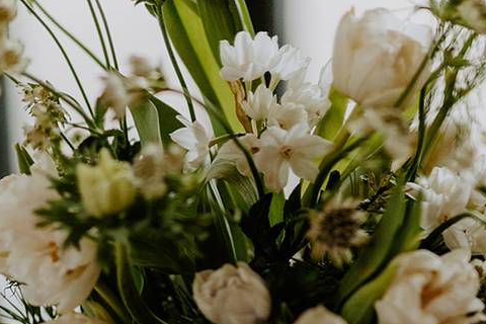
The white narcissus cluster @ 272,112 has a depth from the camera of 872 mm.
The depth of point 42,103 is 844 mm.
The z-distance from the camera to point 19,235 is 784 mm.
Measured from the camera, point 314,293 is 793 mm away.
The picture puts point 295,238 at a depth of 849 mm.
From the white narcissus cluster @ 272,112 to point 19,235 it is 165 mm.
